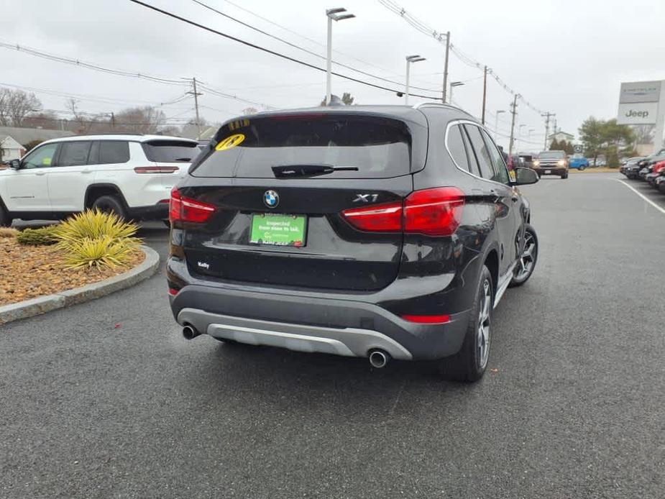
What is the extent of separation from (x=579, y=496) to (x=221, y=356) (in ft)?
8.19

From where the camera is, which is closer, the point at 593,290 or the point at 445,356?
the point at 445,356

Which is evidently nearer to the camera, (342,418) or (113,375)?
(342,418)

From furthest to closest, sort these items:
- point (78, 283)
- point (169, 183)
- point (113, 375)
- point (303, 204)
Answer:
point (169, 183)
point (78, 283)
point (113, 375)
point (303, 204)

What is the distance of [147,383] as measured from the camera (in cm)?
339

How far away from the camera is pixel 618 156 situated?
70625mm

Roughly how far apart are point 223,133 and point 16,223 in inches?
405

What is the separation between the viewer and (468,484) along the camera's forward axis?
2354 mm

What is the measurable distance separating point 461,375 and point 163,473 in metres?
1.83

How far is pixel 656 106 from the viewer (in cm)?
7400

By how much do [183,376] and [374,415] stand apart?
136cm

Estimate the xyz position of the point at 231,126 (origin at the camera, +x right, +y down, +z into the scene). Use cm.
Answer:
(-63, -77, 320)

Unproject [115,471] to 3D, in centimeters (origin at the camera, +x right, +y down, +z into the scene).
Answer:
(-105, 107, 247)

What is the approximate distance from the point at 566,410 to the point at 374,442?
118cm

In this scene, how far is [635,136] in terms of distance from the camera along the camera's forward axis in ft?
259

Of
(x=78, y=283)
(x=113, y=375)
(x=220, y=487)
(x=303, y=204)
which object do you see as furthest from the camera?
(x=78, y=283)

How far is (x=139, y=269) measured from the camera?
6234 millimetres

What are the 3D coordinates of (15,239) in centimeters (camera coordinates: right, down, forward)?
(-465, -14, 753)

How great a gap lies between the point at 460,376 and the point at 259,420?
4.23 ft

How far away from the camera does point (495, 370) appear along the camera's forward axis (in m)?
3.55

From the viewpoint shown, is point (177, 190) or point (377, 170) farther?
point (177, 190)

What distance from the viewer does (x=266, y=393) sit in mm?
3234

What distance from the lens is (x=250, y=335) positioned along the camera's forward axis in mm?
2916
